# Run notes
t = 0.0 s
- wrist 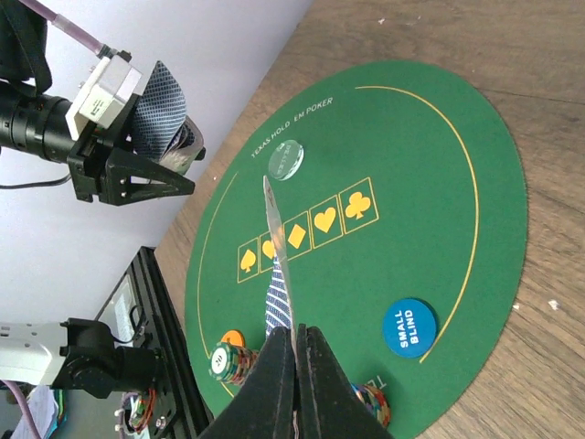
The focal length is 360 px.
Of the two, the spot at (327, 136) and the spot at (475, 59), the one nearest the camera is the spot at (475, 59).
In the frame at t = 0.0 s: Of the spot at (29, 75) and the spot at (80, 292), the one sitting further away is the spot at (80, 292).
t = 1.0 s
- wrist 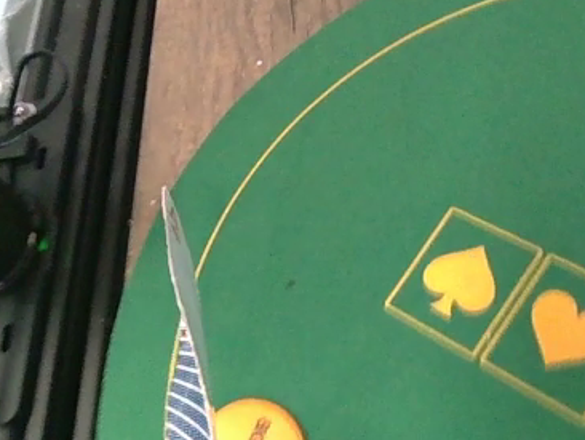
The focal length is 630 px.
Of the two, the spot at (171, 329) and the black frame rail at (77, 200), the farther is the black frame rail at (77, 200).
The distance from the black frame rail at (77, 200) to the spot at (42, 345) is 86 millimeters.
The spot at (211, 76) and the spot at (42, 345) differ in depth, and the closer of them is the spot at (42, 345).
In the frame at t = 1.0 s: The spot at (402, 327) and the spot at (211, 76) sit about 185 millimeters from each other.
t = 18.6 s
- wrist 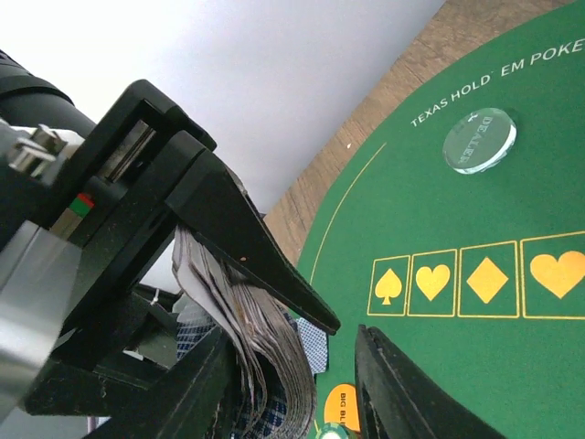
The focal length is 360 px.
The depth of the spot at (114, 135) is 100 millimeters.
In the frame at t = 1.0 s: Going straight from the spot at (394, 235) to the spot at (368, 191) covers 27 millimeters.
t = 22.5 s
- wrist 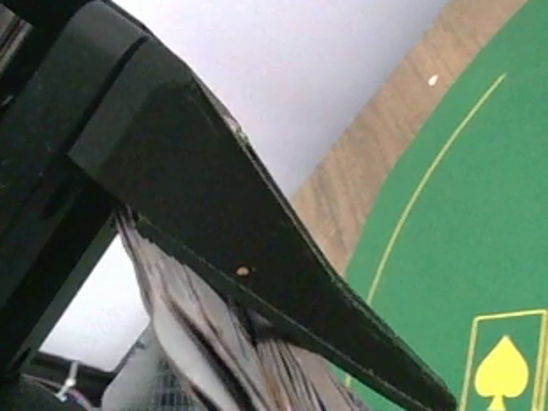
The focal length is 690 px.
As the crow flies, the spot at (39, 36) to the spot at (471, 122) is 334 millimeters.
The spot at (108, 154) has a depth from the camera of 93 millimeters.
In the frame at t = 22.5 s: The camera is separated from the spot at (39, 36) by 100 millimeters.
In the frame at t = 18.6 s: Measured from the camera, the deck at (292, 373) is 91 millimeters away.
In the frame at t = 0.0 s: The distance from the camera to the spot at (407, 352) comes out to 297 millimeters.
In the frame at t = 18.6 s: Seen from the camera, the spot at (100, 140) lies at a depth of 98 millimeters.
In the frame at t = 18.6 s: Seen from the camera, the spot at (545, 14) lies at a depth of 312 millimeters.
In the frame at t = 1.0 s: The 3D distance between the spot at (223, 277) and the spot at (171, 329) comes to 36 millimeters.
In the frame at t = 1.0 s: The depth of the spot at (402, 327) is 277 millimeters.
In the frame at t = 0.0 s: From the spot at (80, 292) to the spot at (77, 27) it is 665 millimeters.
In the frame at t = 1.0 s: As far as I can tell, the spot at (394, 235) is 297 millimeters from the camera.
